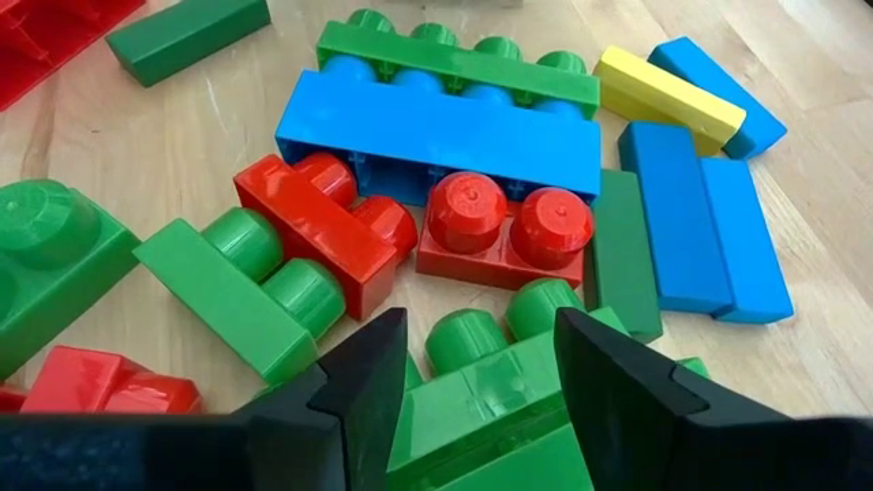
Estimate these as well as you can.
**Question:** Would pushing the red two-stud block at pixel (489, 247) to the left, as seen from the camera, move it toward the green block at pixel (178, 36)?
**Answer:** Yes

**Question:** If the gripper was sweeping rightward in the camera view to line up with the green block at pixel (178, 36) and stopped now, which describes its error, overshot or stopped short?
**Answer:** Overshot

